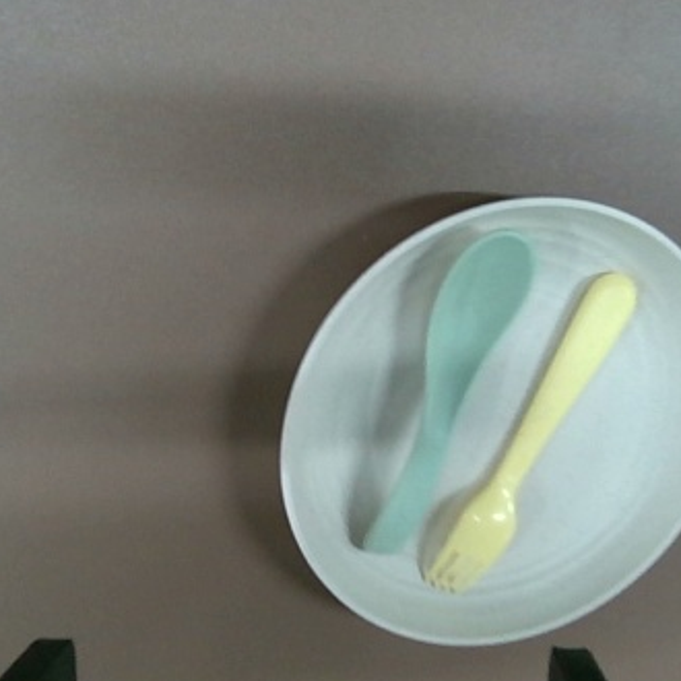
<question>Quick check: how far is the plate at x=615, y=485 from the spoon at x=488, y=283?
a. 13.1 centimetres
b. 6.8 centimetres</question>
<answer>a.</answer>
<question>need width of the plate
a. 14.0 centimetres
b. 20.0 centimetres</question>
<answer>b.</answer>
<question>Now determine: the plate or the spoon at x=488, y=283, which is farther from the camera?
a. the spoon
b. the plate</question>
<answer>b.</answer>
